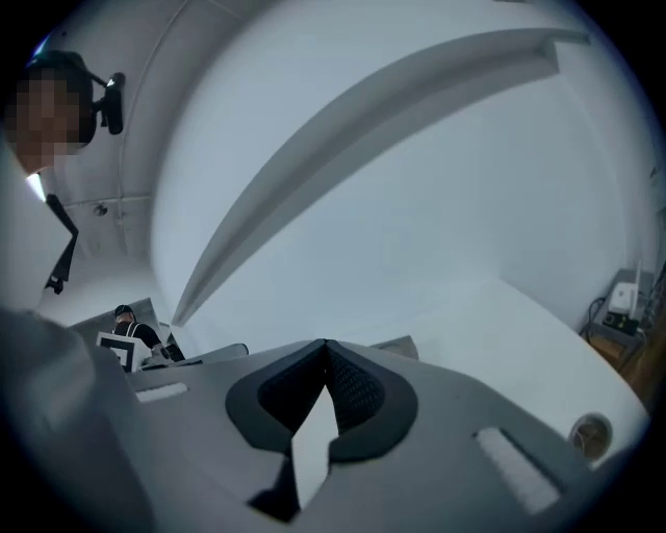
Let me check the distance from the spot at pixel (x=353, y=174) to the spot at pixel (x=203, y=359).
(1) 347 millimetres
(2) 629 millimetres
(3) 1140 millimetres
(2) 629 millimetres
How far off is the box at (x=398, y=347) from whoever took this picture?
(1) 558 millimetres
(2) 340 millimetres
(2) 340 millimetres
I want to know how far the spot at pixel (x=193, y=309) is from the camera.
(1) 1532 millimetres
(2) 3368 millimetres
(1) 1532 millimetres
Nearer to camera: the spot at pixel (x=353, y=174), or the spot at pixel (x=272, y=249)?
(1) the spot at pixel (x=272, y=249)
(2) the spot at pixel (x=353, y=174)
(2) the spot at pixel (x=353, y=174)
